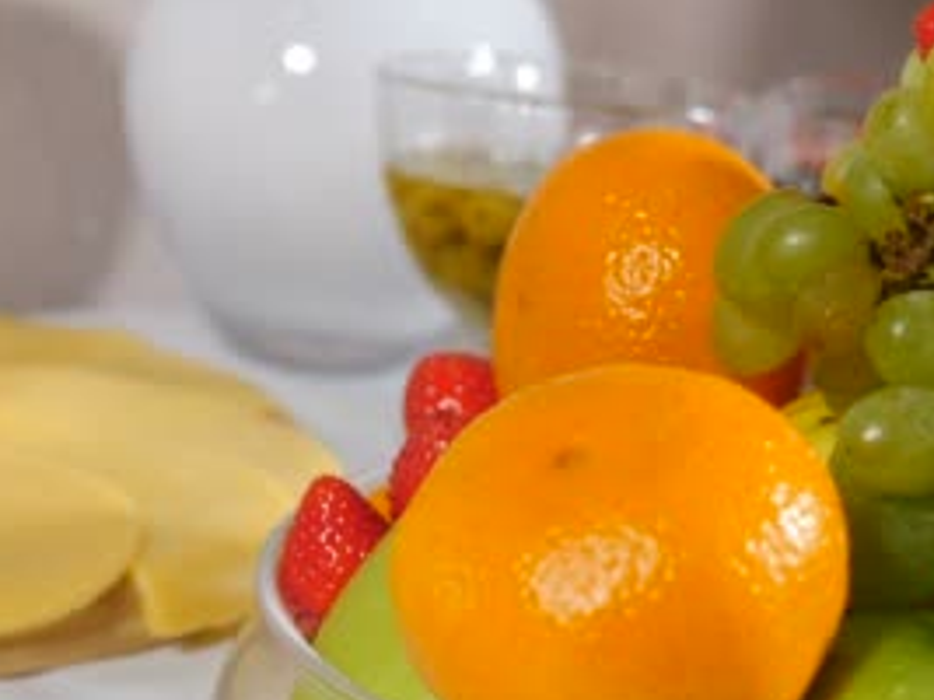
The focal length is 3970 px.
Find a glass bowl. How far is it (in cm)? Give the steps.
Position in the image: (505, 145)
Edges: (393, 201), (722, 85)
Size in the image = √((722 − 393)² + (201 − 85)²) = 349 px
True size ≈ 9.9 cm
Depth = focal length × true size ÷ size in the image = 3970 × 9.9 ÷ 349 = 112.6 cm
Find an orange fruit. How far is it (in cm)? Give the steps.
Position in the image: (624, 575)
Edges: (404, 631), (841, 516)
Size in the image = √((841 − 404)² + (631 − 516)²) = 452 px
True size ≈ 7.8 cm
Depth = focal length × true size ÷ size in the image = 3970 × 7.8 ÷ 452 = 68.5 cm
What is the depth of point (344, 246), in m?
1.18
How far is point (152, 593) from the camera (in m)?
0.93
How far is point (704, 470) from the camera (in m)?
0.69
